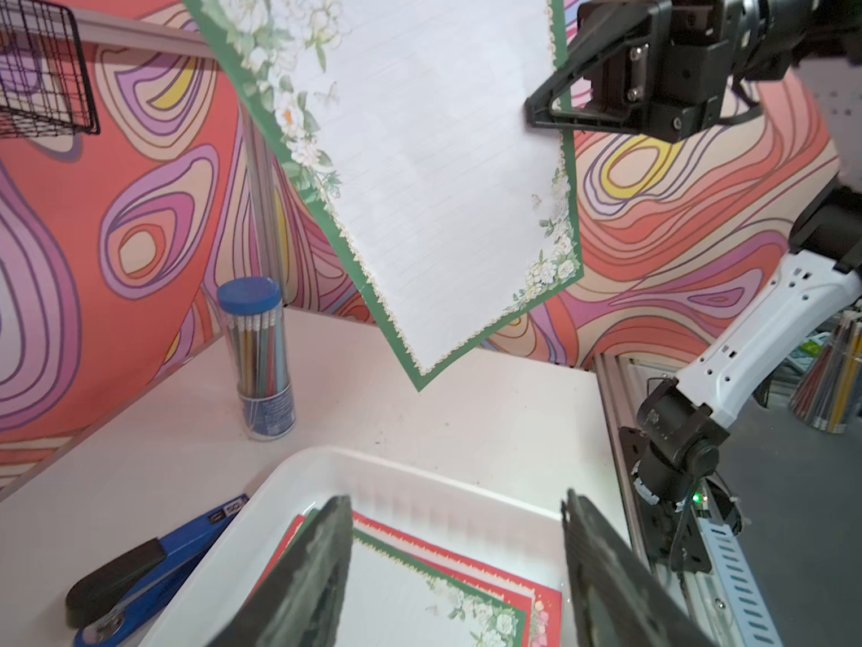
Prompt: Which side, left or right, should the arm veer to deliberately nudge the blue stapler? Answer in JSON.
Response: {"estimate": "left"}

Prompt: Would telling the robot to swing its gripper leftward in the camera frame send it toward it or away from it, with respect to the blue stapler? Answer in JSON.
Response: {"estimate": "toward it"}

